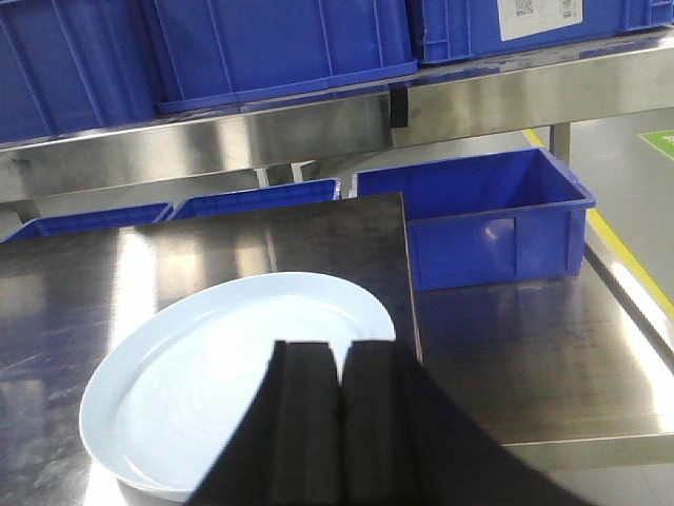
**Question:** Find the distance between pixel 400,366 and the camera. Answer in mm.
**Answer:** Estimated at 104 millimeters.

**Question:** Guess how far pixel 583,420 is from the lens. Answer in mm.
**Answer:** Its depth is about 763 millimeters.

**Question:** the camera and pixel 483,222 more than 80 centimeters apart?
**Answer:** Yep.

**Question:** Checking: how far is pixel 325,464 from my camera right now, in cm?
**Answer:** The camera is 8.1 centimeters from pixel 325,464.

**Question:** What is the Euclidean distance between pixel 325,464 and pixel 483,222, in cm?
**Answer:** About 103.9 centimeters, straight-line.

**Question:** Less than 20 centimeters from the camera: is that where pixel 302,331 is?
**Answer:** Nope.

